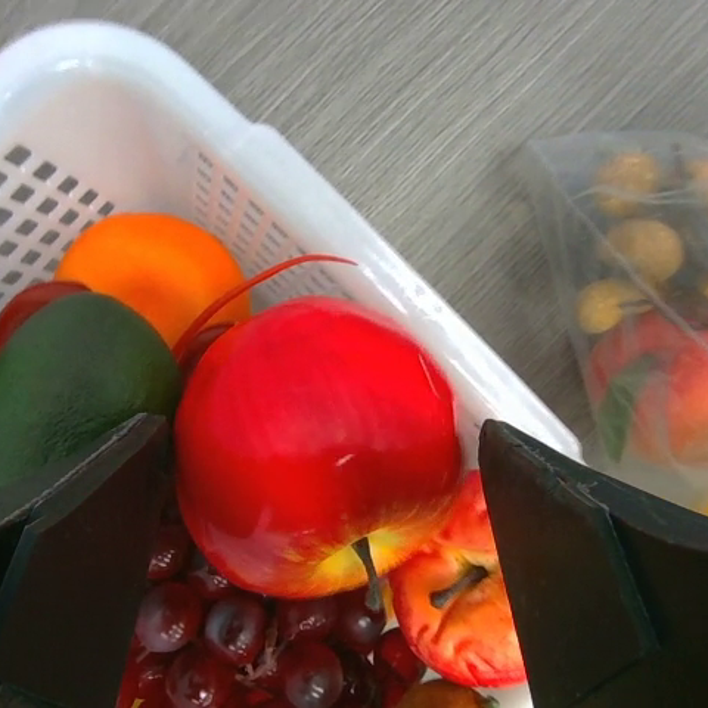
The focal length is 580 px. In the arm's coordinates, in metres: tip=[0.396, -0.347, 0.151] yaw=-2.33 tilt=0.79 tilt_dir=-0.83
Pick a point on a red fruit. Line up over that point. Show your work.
Red fruit: pixel (168, 611)
Where the gripper would land: (323, 428)
Error right in the picture ≈ -0.046 m
Error up in the picture ≈ -0.065 m
Picture right, in the arm's axes = (cos(yaw), sin(yaw)) = (cos(-2.33), sin(-2.33)) = (-0.688, -0.725)
Picture up, in the arm's axes = (-sin(yaw), cos(yaw)) = (0.725, -0.688)
Move = error right × picture right + error up × picture up = -0.046 × (-0.688, -0.725) + (-0.065) × (0.725, -0.688) = (-0.015, 0.078) m
Target = tip + move = (0.396, -0.347) + (-0.015, 0.078) = (0.381, -0.269) m
Length of the move = √((-0.015)² + 0.078²) = 0.079 m
Lined up before moving (within 0.02 m)? 0.079 ≥ 0.02, so no
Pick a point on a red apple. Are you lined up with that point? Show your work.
Red apple: pixel (450, 601)
Where the gripper would land: (323, 428)
Error right in the picture ≈ 0.037 m
Error up in the picture ≈ -0.054 m
Picture right, in the arm's axes = (cos(yaw), sin(yaw)) = (cos(-2.33), sin(-2.33)) = (-0.688, -0.725)
Picture up, in the arm's axes = (-sin(yaw), cos(yaw)) = (0.725, -0.688)
Move = error right × picture right + error up × picture up = 0.037 × (-0.688, -0.725) + (-0.054) × (0.725, -0.688) = (-0.065, 0.010) m
Target = tip + move = (0.396, -0.347) + (-0.065, 0.010) = (0.331, -0.337) m
Length of the move = √((-0.065)² + 0.010²) = 0.066 m
Lined up (within 0.02 m)? 0.066 ≥ 0.02, so no
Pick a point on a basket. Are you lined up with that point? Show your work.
Basket: pixel (87, 121)
Where the gripper would land: (323, 428)
Error right in the picture ≈ -0.069 m
Error up in the picture ≈ 0.087 m
Picture right, in the arm's axes = (cos(yaw), sin(yaw)) = (cos(-2.33), sin(-2.33)) = (-0.688, -0.725)
Picture up, in the arm's axes = (-sin(yaw), cos(yaw)) = (0.725, -0.688)
Move = error right × picture right + error up × picture up = -0.069 × (-0.688, -0.725) + 0.087 × (0.725, -0.688) = (0.111, -0.010) m
Target = tip + move = (0.396, -0.347) + (0.111, -0.010) = (0.507, -0.357) m
Length of the move = √(0.111² + (-0.010)²) = 0.111 m
Lined up (within 0.02 m)? 0.111 ≥ 0.02, so no
